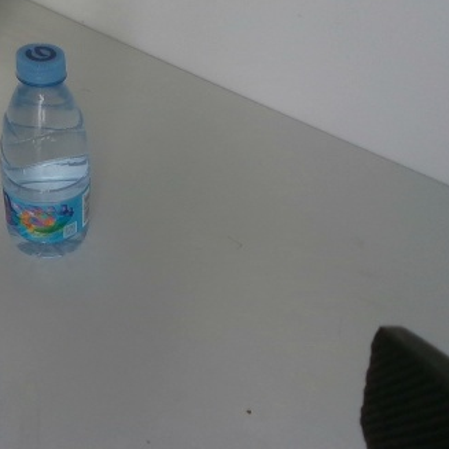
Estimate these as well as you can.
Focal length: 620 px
What is the depth value of the bottle at (x=45, y=159)? (in centimetres)

42.5

Tell me which way, left or right, the TCP should go for the bottle at (x=45, y=159).

left

